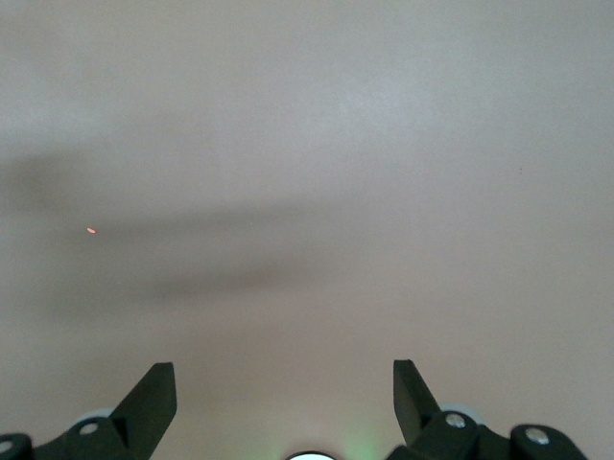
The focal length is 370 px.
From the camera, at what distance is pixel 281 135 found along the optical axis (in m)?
0.578

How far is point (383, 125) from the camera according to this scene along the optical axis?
57.1 cm

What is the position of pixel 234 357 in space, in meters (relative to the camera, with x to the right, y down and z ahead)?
(-0.134, 0.226, 0.660)

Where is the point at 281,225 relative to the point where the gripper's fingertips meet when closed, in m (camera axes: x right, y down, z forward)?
(-0.035, -0.069, 0.444)

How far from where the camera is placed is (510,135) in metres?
0.569

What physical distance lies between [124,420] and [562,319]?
717 mm

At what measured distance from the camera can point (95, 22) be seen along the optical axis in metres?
0.549

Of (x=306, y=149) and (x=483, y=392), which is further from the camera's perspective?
(x=483, y=392)

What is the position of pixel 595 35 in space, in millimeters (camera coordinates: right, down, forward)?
(415, -284, 535)

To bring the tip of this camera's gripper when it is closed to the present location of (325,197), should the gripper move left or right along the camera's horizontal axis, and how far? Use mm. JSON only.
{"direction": "right", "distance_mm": 37}

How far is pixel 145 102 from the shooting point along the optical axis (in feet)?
1.877

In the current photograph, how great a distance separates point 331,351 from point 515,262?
34.5 cm

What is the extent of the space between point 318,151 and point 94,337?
1.686 feet

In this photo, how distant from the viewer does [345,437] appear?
69.1cm

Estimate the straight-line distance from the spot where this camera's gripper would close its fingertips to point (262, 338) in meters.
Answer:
0.509

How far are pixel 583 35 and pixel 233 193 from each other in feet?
1.870

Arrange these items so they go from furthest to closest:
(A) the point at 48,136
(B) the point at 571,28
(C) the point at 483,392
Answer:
(C) the point at 483,392 → (A) the point at 48,136 → (B) the point at 571,28

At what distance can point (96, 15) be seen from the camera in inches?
21.55

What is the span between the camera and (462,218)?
59.8 cm

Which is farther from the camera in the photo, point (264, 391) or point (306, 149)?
point (264, 391)

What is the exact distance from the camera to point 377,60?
0.551 meters

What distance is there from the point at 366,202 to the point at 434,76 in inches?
8.43

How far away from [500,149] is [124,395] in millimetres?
779

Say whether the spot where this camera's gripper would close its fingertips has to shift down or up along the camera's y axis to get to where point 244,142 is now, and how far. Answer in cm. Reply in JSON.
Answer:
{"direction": "up", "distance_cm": 20.0}

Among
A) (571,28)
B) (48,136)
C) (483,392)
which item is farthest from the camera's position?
(483,392)

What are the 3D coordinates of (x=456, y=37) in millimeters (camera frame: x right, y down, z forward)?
(216, -285, 541)

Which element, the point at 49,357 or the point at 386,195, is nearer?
the point at 386,195
